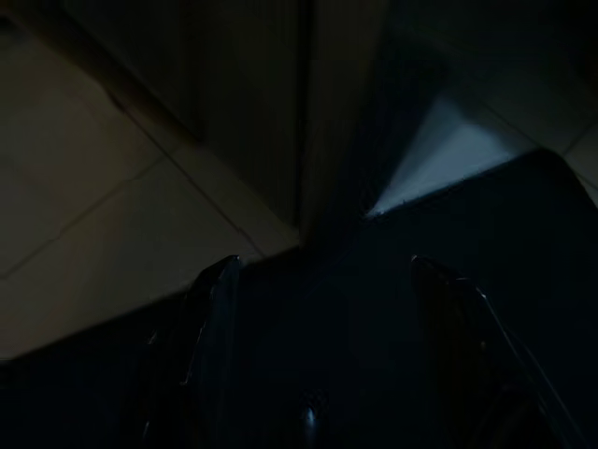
Distance, point (x=581, y=41) to point (x=12, y=117) in millimeters? Number only.

1352

Distance, point (x=469, y=286) to point (x=115, y=258) in millimeters? Number only.

814

Distance, point (x=431, y=266) to point (x=323, y=415) in millimeters? Number only.

605

